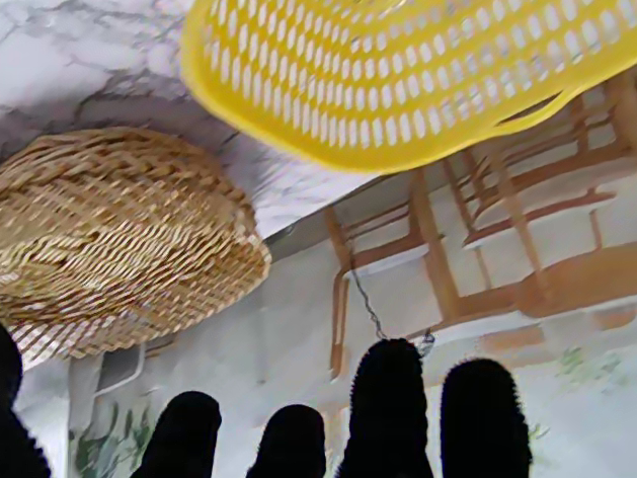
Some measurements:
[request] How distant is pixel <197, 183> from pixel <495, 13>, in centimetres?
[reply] Approximately 16.4 centimetres.
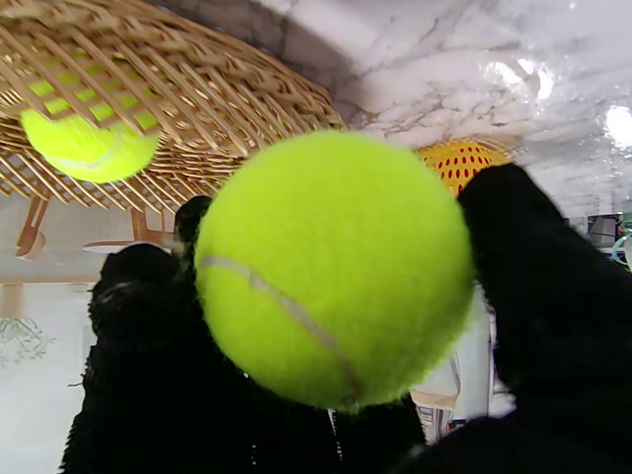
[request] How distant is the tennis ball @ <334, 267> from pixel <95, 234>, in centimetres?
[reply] Approximately 63.3 centimetres.
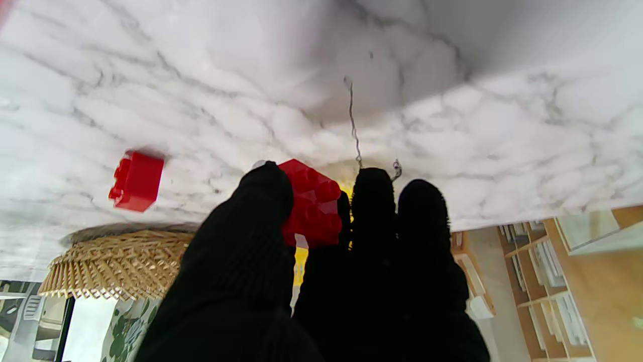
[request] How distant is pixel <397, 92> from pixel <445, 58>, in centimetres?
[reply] Approximately 2.6 centimetres.
